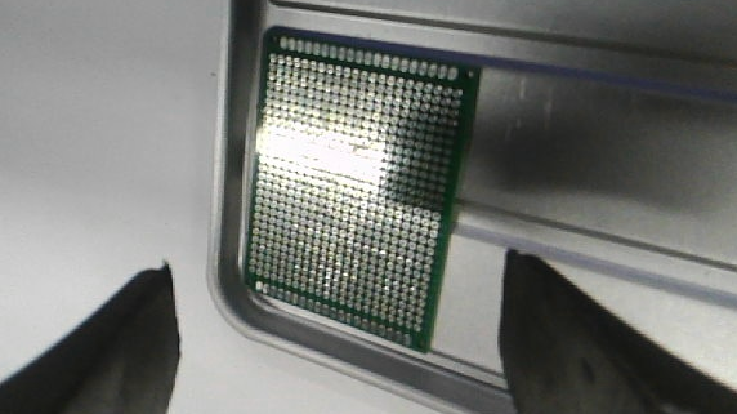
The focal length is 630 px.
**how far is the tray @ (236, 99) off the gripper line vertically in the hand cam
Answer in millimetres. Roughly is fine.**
up by 16

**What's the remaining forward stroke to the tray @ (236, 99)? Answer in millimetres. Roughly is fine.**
77

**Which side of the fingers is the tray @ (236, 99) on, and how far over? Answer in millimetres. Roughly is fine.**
left by 29

